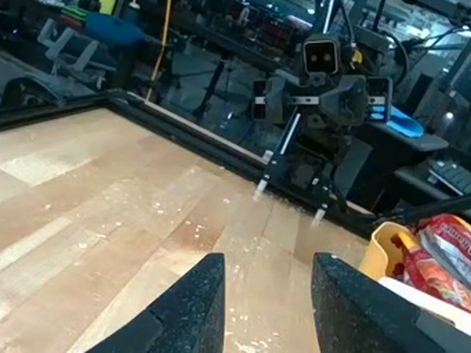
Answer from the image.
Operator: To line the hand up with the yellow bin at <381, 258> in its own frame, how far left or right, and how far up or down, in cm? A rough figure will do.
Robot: 16 centimeters right and 18 centimeters down.
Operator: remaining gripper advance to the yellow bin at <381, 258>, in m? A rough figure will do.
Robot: Roughly 0.33 meters.
